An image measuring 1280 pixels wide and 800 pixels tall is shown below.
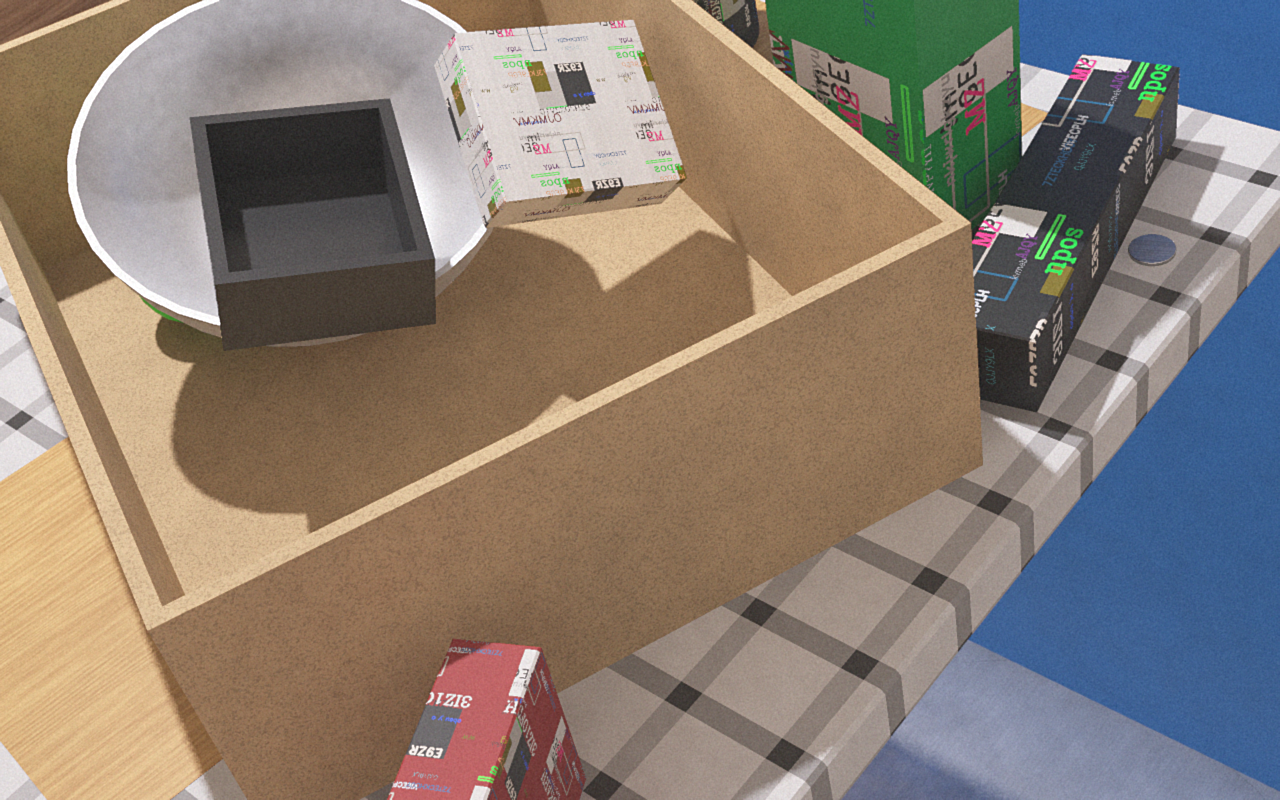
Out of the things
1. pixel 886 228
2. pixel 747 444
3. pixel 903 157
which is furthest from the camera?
pixel 903 157

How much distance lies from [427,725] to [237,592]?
71 millimetres

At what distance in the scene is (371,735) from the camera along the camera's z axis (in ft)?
1.916

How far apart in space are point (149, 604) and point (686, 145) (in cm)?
36.5

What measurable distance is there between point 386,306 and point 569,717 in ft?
0.574

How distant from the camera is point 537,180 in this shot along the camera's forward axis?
0.691 meters

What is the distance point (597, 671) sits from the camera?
62.2 centimetres

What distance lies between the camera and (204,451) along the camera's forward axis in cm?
74.4

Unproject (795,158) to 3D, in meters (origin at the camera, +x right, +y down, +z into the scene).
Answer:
(0.062, -0.096, 0.677)

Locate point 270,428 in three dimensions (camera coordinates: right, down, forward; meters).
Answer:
(-0.162, 0.013, 0.747)

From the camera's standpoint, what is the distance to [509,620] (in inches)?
23.00

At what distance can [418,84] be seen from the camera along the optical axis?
31.05 inches

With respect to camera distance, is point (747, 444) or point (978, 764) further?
point (978, 764)

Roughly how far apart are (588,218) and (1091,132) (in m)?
0.236

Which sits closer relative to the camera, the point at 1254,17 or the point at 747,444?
the point at 747,444

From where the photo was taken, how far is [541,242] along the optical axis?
810 millimetres

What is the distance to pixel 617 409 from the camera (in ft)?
1.811
